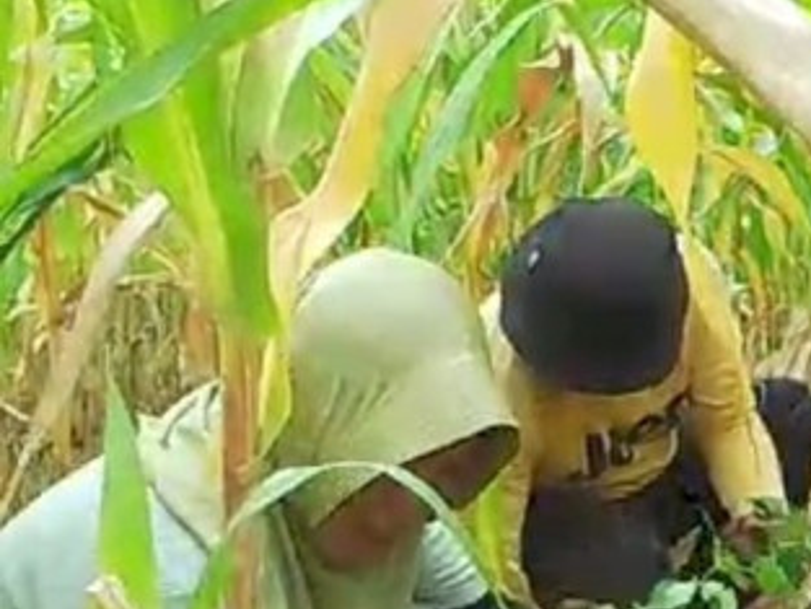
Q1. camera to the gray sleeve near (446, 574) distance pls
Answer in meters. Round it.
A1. 4.3 m

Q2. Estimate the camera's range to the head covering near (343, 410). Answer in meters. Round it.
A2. 3.6 m

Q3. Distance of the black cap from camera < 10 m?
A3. yes

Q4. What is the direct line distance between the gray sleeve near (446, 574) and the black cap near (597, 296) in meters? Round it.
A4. 0.4 m

